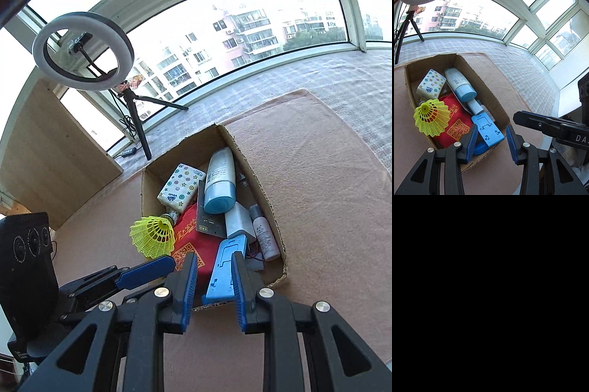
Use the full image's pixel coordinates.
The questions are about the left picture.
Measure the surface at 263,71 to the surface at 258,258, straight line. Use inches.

20.8 inches.

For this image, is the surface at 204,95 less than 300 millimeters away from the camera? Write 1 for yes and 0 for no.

0

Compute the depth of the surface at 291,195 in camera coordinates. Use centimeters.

23.7 centimeters.

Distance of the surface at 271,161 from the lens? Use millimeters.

282 millimeters.

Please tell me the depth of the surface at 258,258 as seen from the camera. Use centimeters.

20.0 centimeters.

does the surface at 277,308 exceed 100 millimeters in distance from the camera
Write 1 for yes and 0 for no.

0

